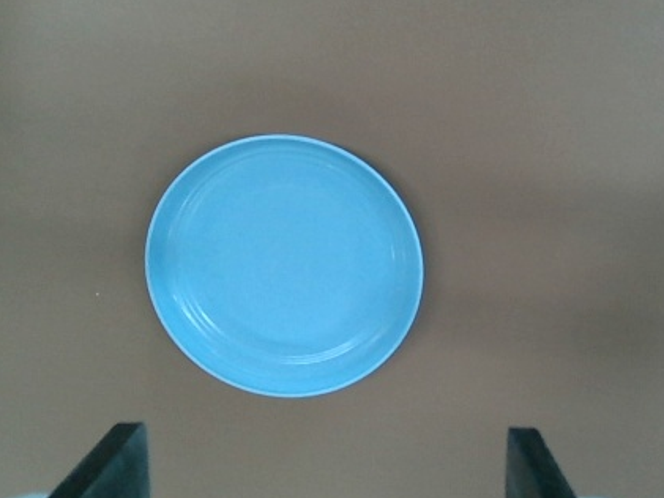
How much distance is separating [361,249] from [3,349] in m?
0.299

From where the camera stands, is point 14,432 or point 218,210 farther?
point 14,432

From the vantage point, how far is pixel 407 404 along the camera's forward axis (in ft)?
1.609

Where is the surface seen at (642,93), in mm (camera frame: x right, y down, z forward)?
(214, -107, 401)

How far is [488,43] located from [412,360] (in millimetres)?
243

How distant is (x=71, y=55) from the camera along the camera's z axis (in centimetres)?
42.8

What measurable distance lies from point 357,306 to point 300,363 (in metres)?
0.065

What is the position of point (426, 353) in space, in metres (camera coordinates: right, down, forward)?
(0.074, 0.081, 0.476)

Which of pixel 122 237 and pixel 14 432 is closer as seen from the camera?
pixel 122 237

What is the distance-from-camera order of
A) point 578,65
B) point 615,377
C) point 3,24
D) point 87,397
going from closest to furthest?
point 578,65
point 3,24
point 615,377
point 87,397

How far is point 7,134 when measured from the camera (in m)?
0.450

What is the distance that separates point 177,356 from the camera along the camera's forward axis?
495 mm

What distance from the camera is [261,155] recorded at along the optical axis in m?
0.432

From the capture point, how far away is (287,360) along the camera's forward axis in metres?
0.481

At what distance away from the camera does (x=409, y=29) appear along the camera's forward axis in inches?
15.84

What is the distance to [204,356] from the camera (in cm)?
47.6

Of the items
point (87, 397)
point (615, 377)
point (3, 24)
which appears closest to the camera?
point (3, 24)

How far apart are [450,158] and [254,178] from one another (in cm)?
14.0

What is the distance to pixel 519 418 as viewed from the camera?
19.14 inches

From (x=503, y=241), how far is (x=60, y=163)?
32.8 centimetres

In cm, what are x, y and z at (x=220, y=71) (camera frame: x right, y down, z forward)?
(-7.7, -12.3, 42.2)

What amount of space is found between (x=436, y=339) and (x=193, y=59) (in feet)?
0.892

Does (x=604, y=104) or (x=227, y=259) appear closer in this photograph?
(x=604, y=104)
